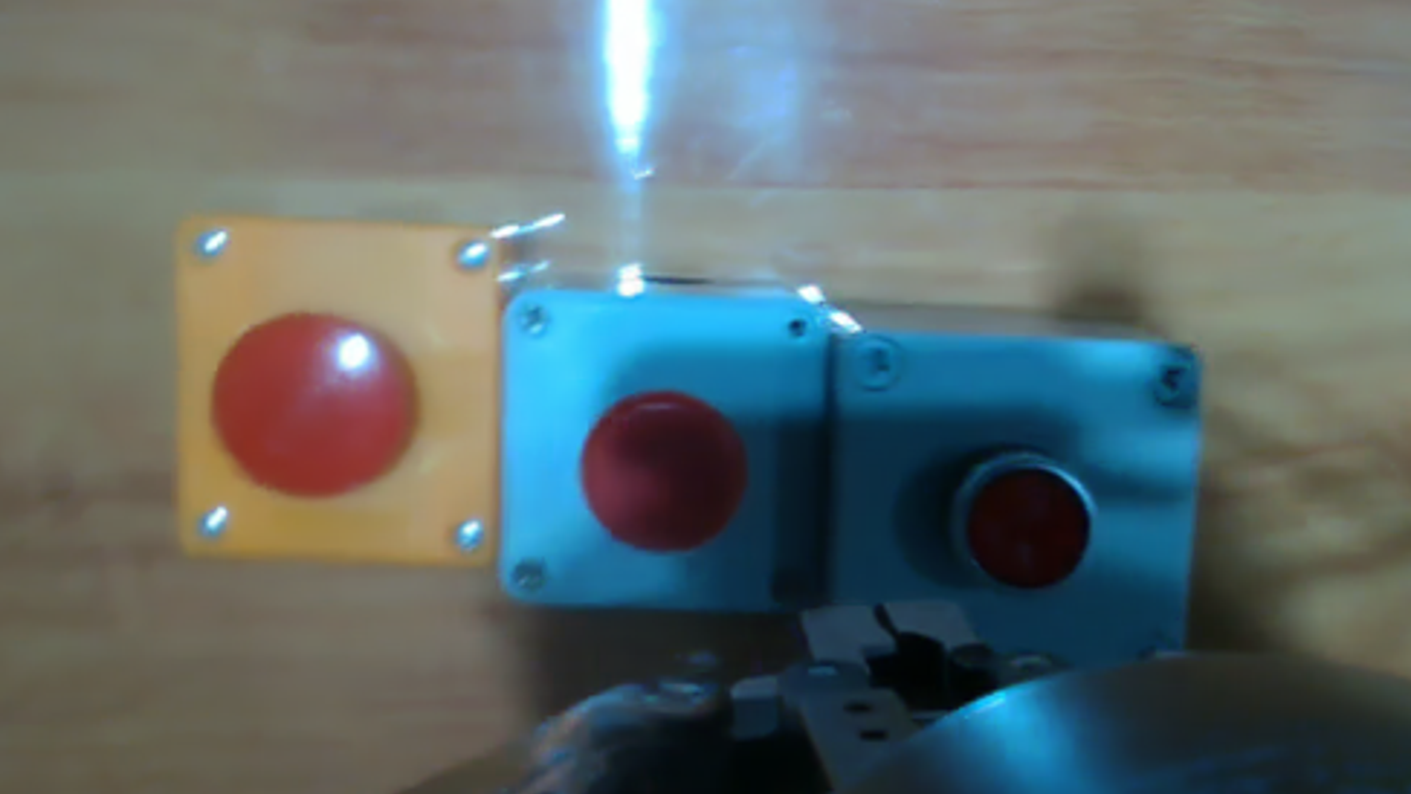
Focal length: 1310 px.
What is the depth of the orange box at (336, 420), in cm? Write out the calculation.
Real size ≈ 7.6 cm
Edge pixels: (336, 221), (336, 560)
Size in pixels = 560 - 221 = 339 px
Depth = focal length · real size / size in pixels = 1310 · 7.6 / 339 = 29.4 cm
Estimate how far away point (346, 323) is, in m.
0.276
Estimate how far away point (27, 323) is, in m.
0.360
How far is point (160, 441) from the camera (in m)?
0.363
